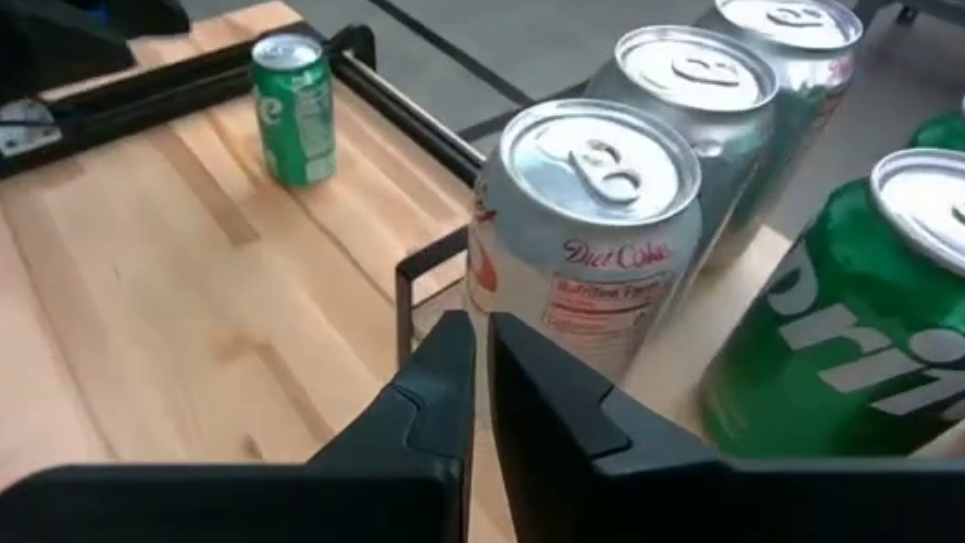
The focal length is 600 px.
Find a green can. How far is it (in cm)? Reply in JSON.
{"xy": [294, 77], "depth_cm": 46.7}
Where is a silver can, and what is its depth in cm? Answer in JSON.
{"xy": [681, 72], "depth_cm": 19.9}
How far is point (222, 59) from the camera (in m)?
0.67
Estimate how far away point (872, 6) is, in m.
2.34
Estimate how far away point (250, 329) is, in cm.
44.0
